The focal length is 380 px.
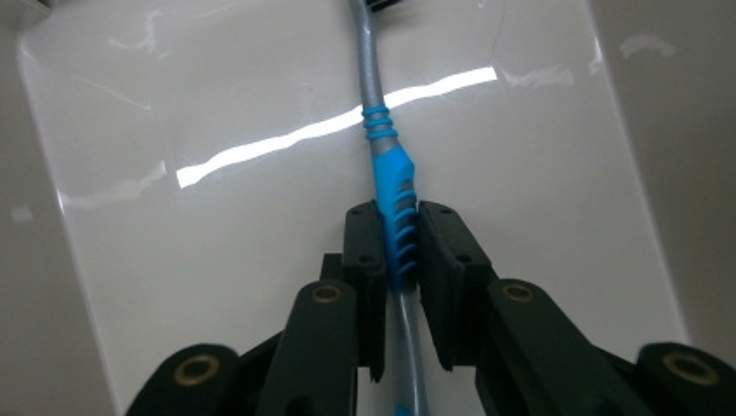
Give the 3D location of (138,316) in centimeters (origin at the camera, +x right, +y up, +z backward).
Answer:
(-7.2, -3.4, -11.6)

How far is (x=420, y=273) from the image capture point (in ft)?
0.290

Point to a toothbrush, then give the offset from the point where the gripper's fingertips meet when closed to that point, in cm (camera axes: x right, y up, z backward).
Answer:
[394, 186], offset (-0.3, 1.3, 2.7)

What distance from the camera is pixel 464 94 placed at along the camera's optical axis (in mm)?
113

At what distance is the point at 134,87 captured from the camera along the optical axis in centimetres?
11.6

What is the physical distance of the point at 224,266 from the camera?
11.6 centimetres

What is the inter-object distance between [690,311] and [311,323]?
0.113m

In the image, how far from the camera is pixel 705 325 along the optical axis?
0.104 m

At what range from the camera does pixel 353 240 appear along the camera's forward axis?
0.265ft

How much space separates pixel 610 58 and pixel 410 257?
0.085 metres

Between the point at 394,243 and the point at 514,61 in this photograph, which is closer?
the point at 394,243

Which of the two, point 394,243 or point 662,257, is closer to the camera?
point 394,243

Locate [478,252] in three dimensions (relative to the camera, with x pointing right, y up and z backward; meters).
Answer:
(0.022, -0.009, -0.074)

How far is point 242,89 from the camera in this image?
11.5cm

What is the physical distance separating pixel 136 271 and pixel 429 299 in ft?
0.302

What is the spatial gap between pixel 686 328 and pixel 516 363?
92 millimetres

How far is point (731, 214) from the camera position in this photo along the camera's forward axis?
3.49 inches

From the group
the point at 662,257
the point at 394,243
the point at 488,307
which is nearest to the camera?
the point at 488,307
